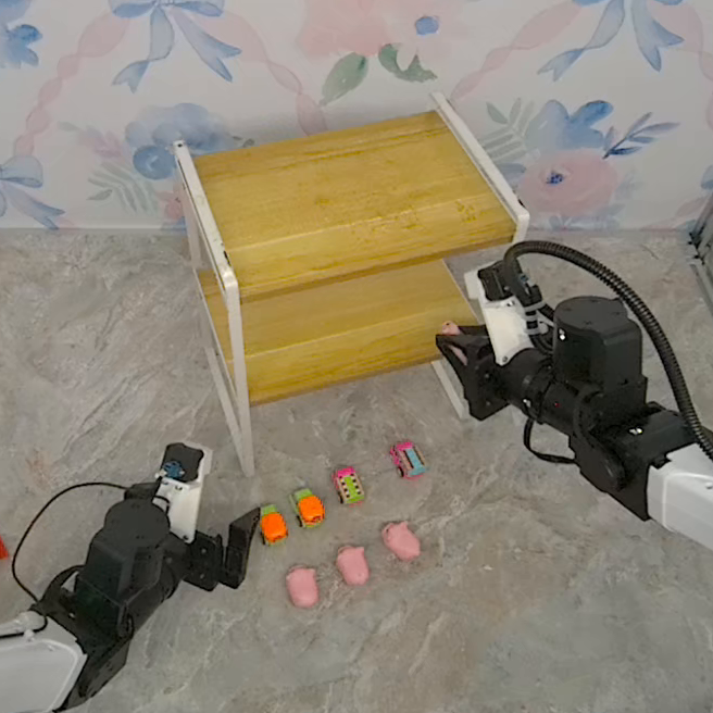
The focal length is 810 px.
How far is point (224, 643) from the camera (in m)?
0.857
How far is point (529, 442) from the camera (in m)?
0.764
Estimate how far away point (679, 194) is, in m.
1.203
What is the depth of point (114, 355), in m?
1.091
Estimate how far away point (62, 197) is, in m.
1.211
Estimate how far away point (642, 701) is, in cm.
82.1
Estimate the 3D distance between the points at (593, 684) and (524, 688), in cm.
7.1
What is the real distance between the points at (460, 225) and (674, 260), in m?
0.593
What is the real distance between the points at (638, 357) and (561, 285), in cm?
54.5
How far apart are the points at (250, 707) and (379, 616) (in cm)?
16.4
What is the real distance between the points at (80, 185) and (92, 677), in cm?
73.8
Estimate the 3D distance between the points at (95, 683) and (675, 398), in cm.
50.2
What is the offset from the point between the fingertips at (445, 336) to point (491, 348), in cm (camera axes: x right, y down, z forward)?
2.1, 0.9, -10.3
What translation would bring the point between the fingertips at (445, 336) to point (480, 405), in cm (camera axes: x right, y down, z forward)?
1.5, 6.4, -8.8
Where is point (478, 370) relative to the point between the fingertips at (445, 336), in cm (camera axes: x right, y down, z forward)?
0.8, 2.9, -10.9
